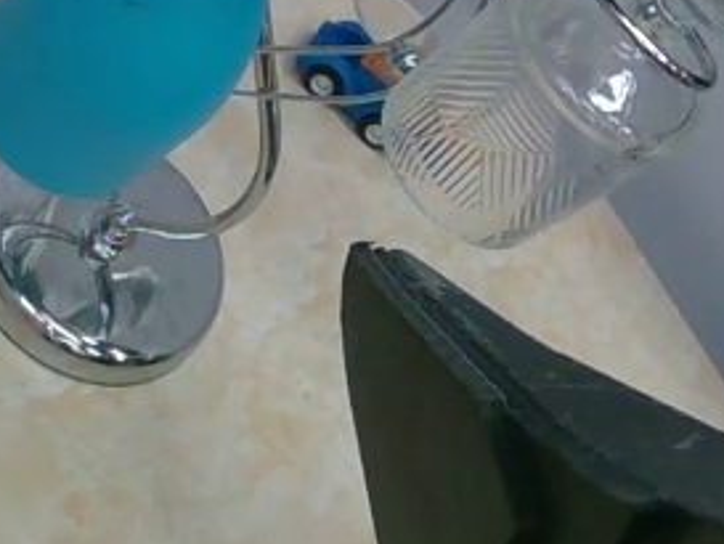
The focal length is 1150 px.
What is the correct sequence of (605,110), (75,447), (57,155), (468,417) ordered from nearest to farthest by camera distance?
(468,417) → (605,110) → (57,155) → (75,447)

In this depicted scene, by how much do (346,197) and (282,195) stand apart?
0.164 ft

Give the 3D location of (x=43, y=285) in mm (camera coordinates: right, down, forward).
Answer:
(-154, 8, 543)

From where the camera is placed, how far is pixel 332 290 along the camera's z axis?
693 mm

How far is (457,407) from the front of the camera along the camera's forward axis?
110 mm

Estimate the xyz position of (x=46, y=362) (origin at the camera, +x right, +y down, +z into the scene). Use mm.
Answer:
(-152, 45, 546)

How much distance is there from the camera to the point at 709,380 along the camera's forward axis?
874mm

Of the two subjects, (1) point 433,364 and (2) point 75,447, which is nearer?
(1) point 433,364

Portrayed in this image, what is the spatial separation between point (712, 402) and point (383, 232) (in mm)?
274

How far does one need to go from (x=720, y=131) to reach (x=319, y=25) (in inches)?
12.44

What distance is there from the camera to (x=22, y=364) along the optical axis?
540 millimetres

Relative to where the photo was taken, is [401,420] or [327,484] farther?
[327,484]

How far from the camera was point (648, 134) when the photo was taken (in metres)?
0.337

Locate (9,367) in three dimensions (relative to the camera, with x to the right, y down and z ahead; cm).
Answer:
(-16.7, 4.7, 53.4)

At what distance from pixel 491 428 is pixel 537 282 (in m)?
0.717

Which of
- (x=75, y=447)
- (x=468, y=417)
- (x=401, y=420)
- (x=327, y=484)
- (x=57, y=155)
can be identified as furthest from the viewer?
(x=327, y=484)

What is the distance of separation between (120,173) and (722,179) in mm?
646

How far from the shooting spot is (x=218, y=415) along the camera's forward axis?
1.963ft

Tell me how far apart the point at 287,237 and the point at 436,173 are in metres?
0.340

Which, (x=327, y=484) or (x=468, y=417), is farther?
(x=327, y=484)

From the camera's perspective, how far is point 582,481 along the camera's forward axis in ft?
0.281

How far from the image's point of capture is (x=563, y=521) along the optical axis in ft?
0.291

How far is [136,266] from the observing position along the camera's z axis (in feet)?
1.925
